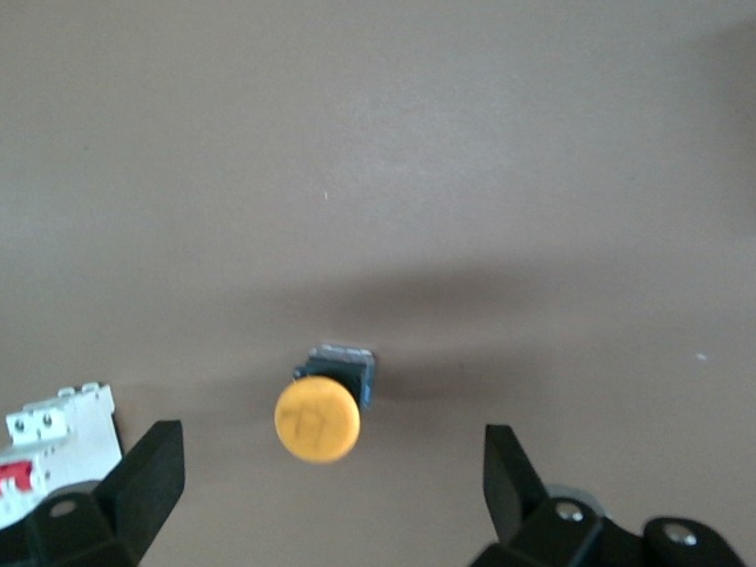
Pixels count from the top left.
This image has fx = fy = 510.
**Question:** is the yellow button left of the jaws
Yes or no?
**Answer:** yes

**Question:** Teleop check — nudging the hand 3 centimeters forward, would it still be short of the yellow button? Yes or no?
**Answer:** yes

